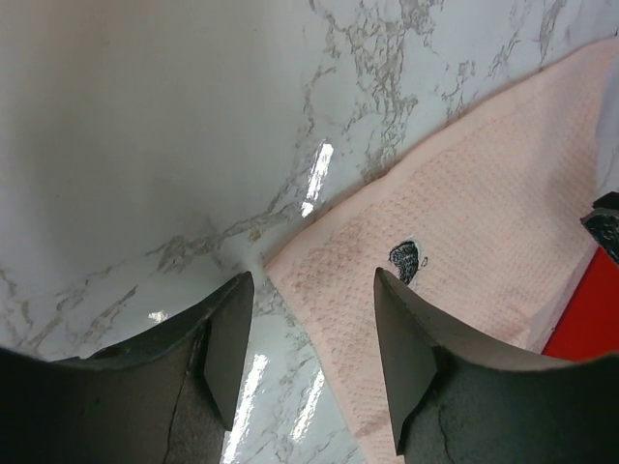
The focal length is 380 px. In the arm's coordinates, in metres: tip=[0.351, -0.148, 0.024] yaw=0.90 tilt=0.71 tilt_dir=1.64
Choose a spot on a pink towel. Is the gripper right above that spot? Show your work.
Pink towel: pixel (474, 217)
Where the gripper would land: (291, 264)
Error right in the image: about 0.123 m
Error up in the image: about -0.006 m, ignoring height (the point only appears above the landing spot because of the viewpoint)
Image right, in the arm's axes = (cos(yaw), sin(yaw)) = (cos(0.90), sin(0.90)) = (0.622, 0.783)
Image up, in the arm's axes = (-sin(yaw), cos(yaw)) = (-0.783, 0.622)
Move = error right * image right + error up * image up = 0.123 * (0.622, 0.783) + (-0.006) * (-0.783, 0.622) = (0.081, 0.093) m
Goal = tip + move = (0.351, -0.148) + (0.081, 0.093) = (0.432, -0.055) m
Distance to move = sqrt(0.081^2 + 0.093^2) = 0.123 m
Lined up (within 0.02 m)? 0.123 >= 0.02, so no
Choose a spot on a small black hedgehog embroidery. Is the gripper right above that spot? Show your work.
Small black hedgehog embroidery: pixel (404, 255)
Where the gripper would land: (291, 264)
Error right in the image: about 0.069 m
Error up in the image: about -0.016 m, ignoring height (the point only appears above the landing spot because of the viewpoint)
Image right, in the arm's axes = (cos(yaw), sin(yaw)) = (cos(0.90), sin(0.90)) = (0.622, 0.783)
Image up, in the arm's axes = (-sin(yaw), cos(yaw)) = (-0.783, 0.622)
Move = error right * image right + error up * image up = 0.069 * (0.622, 0.783) + (-0.016) * (-0.783, 0.622) = (0.055, 0.044) m
Goal = tip + move = (0.351, -0.148) + (0.055, 0.044) = (0.406, -0.104) m
Distance to move = sqrt(0.055^2 + 0.044^2) = 0.070 m
Lined up (within 0.02 m)? 0.070 >= 0.02, so no
